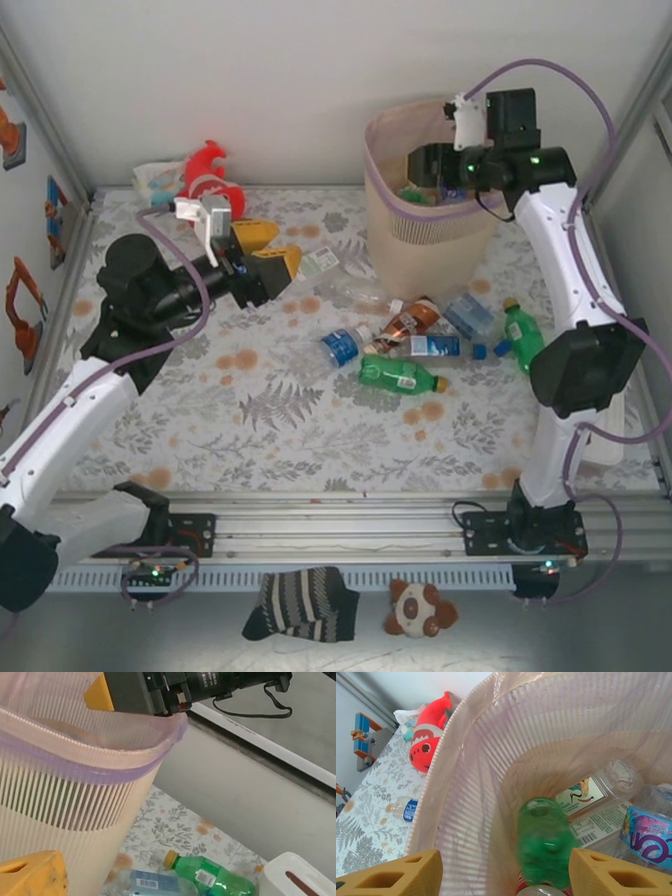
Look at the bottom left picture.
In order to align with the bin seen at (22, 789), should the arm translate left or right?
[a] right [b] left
b
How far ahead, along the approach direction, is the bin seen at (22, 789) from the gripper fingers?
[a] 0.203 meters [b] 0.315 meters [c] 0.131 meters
a
